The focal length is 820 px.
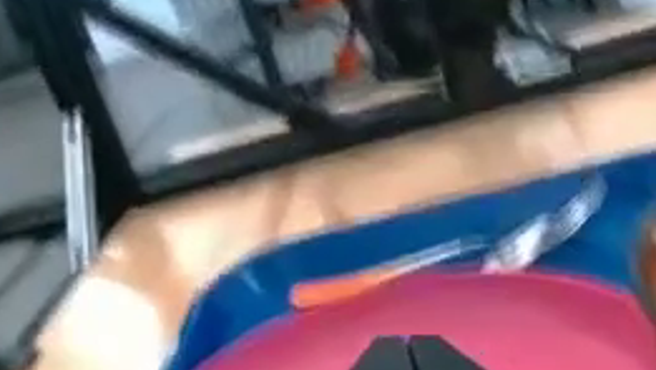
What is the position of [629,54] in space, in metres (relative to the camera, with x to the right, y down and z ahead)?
(0.262, -0.113, 0.712)

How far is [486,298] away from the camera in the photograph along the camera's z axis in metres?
0.38

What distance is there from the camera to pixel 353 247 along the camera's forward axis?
20.12 inches

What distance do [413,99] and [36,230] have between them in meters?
0.40

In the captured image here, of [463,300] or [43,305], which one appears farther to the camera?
[43,305]

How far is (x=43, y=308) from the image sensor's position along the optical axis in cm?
64.2

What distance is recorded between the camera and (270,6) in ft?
9.50

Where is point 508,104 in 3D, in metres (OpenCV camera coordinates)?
(0.162, -0.071, 0.733)

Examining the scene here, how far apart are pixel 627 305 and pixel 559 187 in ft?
0.52

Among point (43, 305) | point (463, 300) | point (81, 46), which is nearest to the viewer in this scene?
point (463, 300)

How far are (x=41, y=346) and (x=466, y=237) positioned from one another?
0.31 m

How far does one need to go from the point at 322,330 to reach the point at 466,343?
0.238 ft

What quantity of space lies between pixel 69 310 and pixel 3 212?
0.29 metres

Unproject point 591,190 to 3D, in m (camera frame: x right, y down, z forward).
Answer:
(0.156, 0.004, 0.482)

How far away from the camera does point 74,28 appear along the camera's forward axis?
0.74 meters

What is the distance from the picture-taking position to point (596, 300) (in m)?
0.35

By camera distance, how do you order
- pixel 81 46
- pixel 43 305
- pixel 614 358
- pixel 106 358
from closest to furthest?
1. pixel 614 358
2. pixel 106 358
3. pixel 43 305
4. pixel 81 46

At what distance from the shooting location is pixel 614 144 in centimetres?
58.7

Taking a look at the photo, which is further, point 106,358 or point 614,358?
point 106,358

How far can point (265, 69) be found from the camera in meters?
2.90

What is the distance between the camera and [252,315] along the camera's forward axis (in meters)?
0.51

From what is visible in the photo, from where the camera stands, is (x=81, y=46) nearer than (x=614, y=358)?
No

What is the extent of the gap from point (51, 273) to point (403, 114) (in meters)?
0.34
